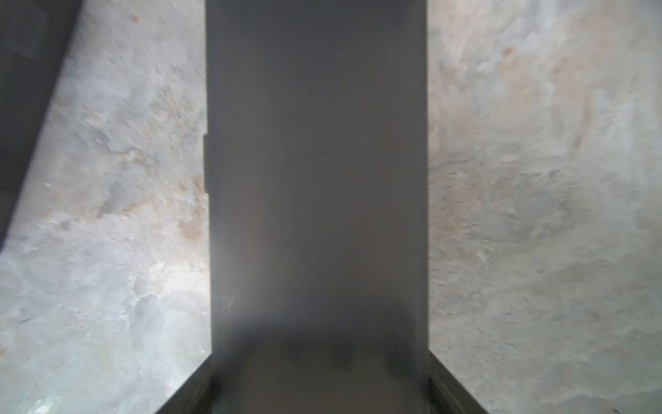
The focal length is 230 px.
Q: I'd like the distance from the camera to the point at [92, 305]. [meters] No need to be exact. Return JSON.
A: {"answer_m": 0.11}
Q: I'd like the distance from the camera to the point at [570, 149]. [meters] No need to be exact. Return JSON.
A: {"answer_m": 0.12}
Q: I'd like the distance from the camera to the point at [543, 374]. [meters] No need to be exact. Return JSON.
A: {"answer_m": 0.12}
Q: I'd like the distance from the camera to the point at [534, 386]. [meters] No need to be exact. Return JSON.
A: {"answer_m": 0.12}
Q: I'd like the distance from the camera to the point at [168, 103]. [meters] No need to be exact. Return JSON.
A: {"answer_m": 0.11}
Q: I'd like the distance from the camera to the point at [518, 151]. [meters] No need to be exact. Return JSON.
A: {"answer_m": 0.12}
